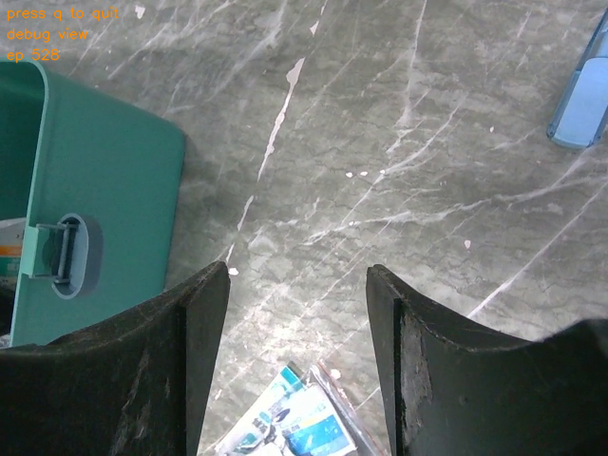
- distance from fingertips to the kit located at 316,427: 17.4cm
